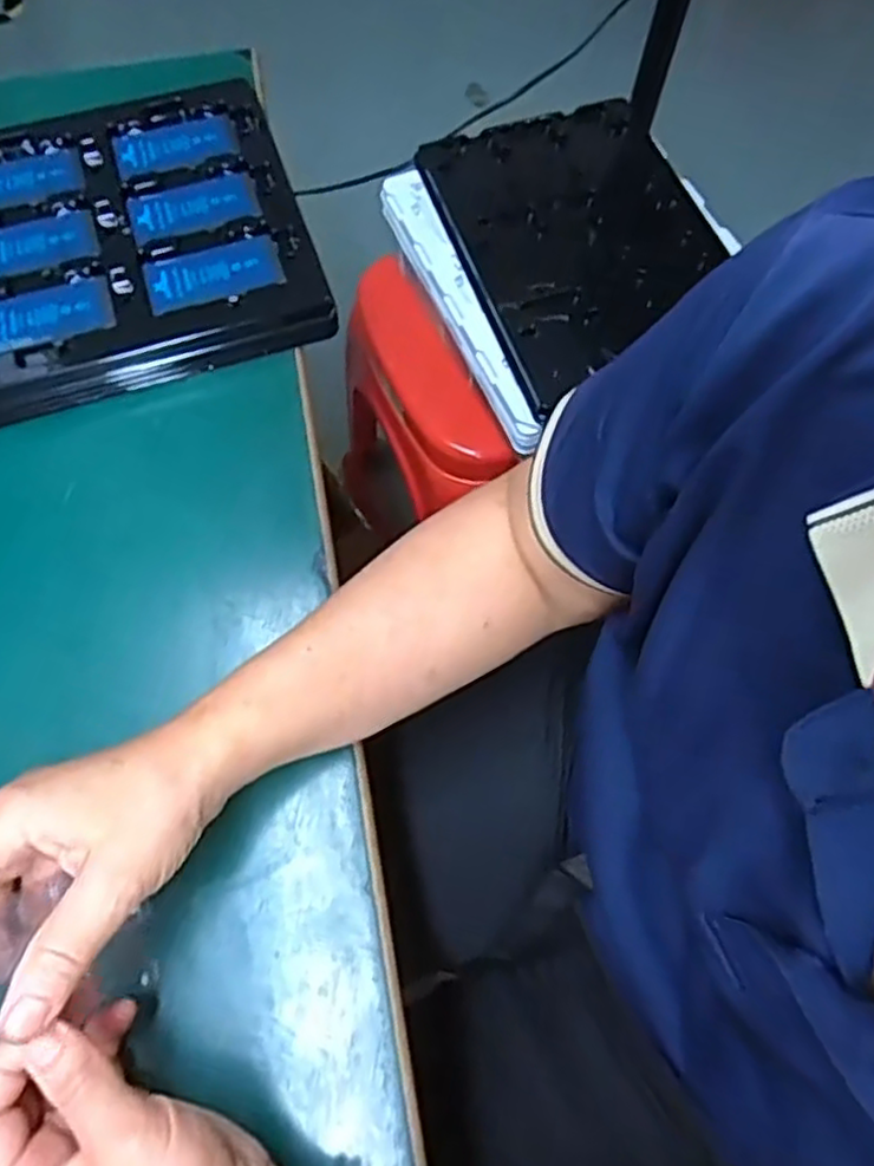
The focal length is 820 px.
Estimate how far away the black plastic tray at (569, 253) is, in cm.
75.9
